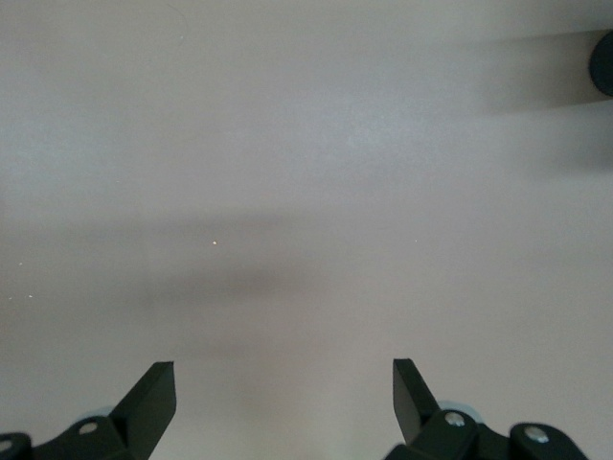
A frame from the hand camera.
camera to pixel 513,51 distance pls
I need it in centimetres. 52.1 cm
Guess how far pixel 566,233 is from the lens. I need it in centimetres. 56.4 cm
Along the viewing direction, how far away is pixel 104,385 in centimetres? 61.5 cm
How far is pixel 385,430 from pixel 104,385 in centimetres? 47.8 cm
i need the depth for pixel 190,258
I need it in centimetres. 57.7 cm
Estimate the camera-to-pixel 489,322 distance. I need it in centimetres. 59.0 cm
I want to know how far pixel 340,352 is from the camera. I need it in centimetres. 60.1 cm
